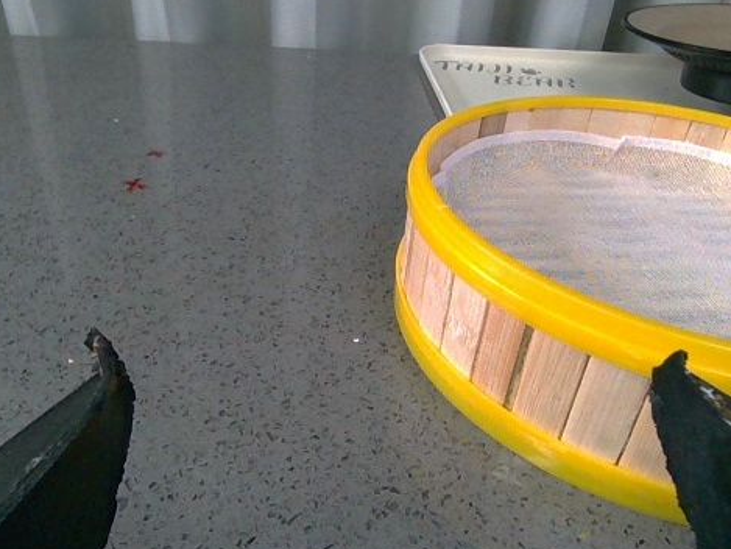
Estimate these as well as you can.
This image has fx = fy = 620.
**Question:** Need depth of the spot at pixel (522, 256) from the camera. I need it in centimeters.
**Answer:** That's 27.5 cm.

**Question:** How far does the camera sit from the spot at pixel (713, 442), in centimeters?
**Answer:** Its depth is about 8.8 cm.

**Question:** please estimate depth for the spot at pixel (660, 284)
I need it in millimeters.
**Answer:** Estimated at 265 mm.

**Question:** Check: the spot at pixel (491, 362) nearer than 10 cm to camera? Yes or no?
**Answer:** no

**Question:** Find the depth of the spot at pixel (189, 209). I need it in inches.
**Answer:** Around 13.7 in.

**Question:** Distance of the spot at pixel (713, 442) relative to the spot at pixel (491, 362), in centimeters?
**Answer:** The distance is about 12.6 cm.

